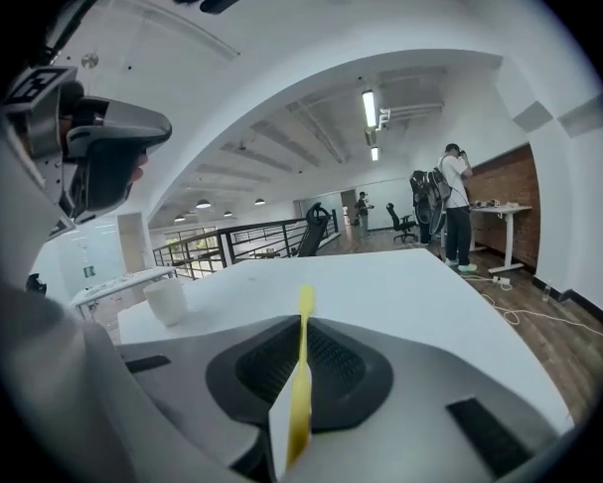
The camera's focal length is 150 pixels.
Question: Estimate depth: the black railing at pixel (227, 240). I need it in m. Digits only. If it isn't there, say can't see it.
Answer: 1.93

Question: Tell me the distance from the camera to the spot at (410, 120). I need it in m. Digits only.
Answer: 2.40

